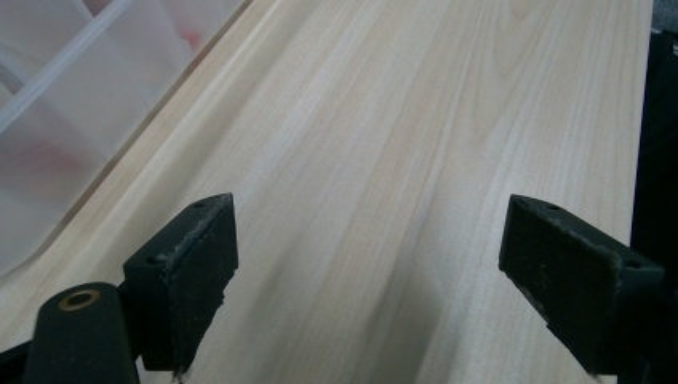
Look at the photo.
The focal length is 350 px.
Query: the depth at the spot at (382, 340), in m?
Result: The range from the camera to the spot at (382, 340) is 0.120 metres.
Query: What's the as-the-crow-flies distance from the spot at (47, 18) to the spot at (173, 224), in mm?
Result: The straight-line distance between the spot at (47, 18) and the spot at (173, 224) is 152 millimetres.
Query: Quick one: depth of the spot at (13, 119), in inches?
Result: The camera sees the spot at (13, 119) at a depth of 3.4 inches.
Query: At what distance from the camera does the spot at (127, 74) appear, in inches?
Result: The camera sees the spot at (127, 74) at a depth of 4.5 inches.
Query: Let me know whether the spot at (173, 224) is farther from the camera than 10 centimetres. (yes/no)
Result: No
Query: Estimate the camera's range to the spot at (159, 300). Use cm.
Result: The depth of the spot at (159, 300) is 6.2 centimetres.
